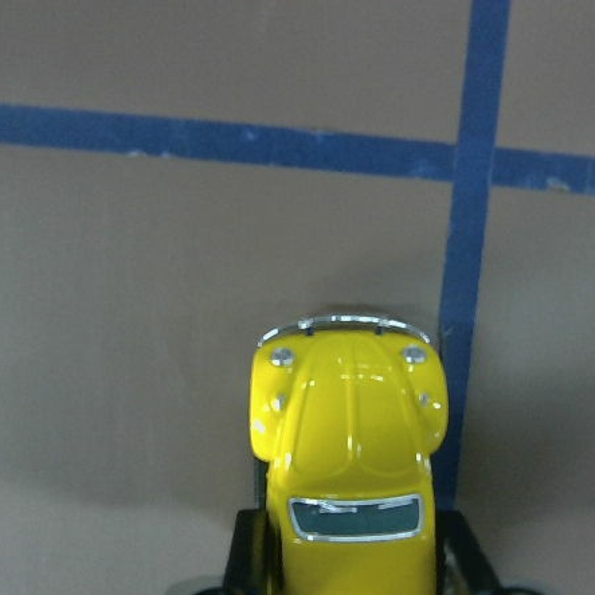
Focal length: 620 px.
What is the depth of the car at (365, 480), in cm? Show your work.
True span ~ 3.8 cm
Endpoints: (263, 480), (433, 480)
Span in pixels = 433 - 263 = 170 px
Depth = focal length * true span / span in pixels = 620 * 3.8 / 170 = 13.9 cm
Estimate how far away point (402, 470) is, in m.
0.136
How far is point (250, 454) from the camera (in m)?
0.168
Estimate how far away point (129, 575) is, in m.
0.171
